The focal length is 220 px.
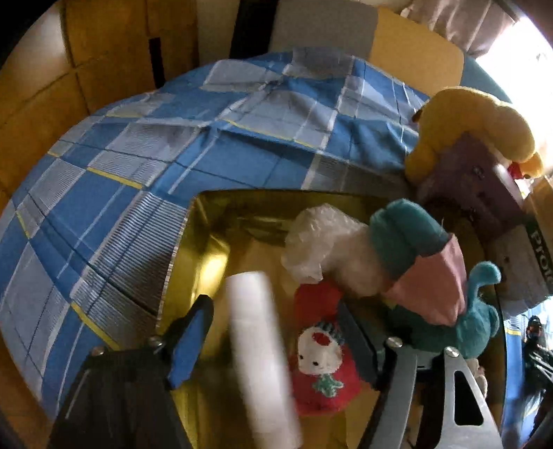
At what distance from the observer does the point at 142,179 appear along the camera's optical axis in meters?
0.222

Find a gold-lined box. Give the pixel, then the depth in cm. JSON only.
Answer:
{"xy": [206, 248], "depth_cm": 17.0}

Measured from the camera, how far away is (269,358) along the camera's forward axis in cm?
11.6

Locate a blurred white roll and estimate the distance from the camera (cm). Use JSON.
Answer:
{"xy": [261, 352], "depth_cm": 11.7}

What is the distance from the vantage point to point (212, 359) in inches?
5.00

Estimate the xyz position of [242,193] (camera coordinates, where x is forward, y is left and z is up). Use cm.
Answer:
(15.4, 2.4, 2.3)

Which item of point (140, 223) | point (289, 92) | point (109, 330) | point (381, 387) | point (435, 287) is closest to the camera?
point (381, 387)

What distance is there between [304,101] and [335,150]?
0.143 meters

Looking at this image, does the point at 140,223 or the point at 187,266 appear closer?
the point at 187,266

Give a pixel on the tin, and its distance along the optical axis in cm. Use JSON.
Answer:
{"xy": [229, 253], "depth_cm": 17.9}

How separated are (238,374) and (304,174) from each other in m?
0.206

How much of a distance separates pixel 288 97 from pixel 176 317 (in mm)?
385

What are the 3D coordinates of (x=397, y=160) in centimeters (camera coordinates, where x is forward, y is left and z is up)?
(27.3, -18.0, 9.8)

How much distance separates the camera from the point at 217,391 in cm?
11.3

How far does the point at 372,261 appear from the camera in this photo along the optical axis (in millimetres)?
128

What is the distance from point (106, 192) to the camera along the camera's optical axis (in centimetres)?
21.0

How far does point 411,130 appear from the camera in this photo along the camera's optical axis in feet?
1.075

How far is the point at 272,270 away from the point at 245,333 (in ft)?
0.199

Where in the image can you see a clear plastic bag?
[318,237]

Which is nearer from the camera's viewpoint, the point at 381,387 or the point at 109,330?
the point at 381,387

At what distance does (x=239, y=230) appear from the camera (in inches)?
7.28
